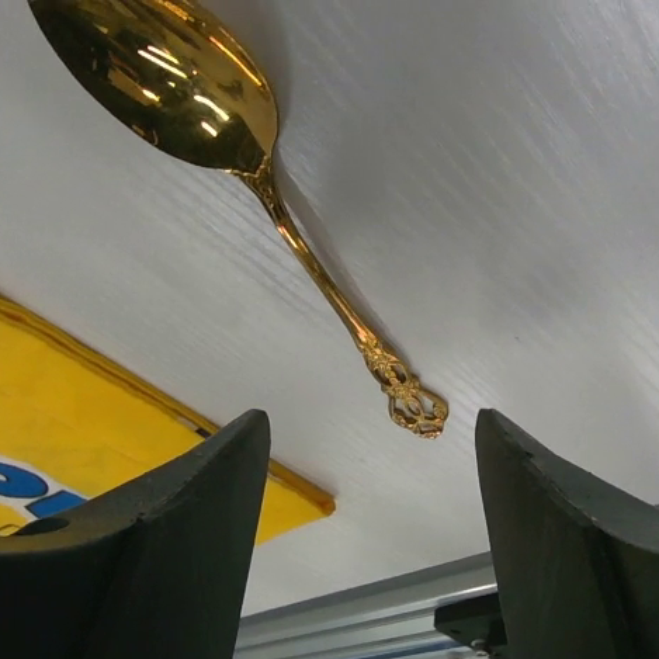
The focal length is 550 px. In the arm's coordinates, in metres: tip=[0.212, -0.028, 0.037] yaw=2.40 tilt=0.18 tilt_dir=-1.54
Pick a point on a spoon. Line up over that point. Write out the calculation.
Spoon: pixel (158, 62)
Spot straight below the gripper: (383, 347)
Error right in the image ≈ -0.044 m
Error up in the image ≈ 0.083 m
Image right, in the arm's axes = (cos(yaw), sin(yaw)) = (cos(2.40), sin(2.40)) = (-0.737, 0.675)
Image up, in the arm's axes = (-sin(yaw), cos(yaw)) = (-0.675, -0.737)
Move = error right × image right + error up × image up = -0.044 × (-0.737, 0.675) + 0.083 × (-0.675, -0.737) = (-0.024, -0.091) m
Goal = tip + move = (0.212, -0.028) + (-0.024, -0.091) = (0.188, -0.119) m
Distance to move = √((-0.024)² + (-0.091)²) = 0.094 m
Lined up before moving (within 0.02 m)? 0.094 ≥ 0.02, so no
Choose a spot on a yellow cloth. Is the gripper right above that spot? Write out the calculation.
Yellow cloth: pixel (45, 425)
Spot straight below the gripper: (383, 347)
Error right in the image ≈ -0.136 m
Error up in the image ≈ -0.060 m
Image right, in the arm's axes = (cos(yaw), sin(yaw)) = (cos(2.40), sin(2.40)) = (-0.737, 0.675)
Image up, in the arm's axes = (-sin(yaw), cos(yaw)) = (-0.675, -0.737)
Move = error right × image right + error up × image up = -0.136 × (-0.737, 0.675) + (-0.060) × (-0.675, -0.737) = (0.141, -0.048) m
Goal = tip + move = (0.212, -0.028) + (0.141, -0.048) = (0.353, -0.076) m
Distance to move = √(0.141² + (-0.048)²) = 0.149 m
Lined up (within 0.02 m)? 0.149 ≥ 0.02, so no
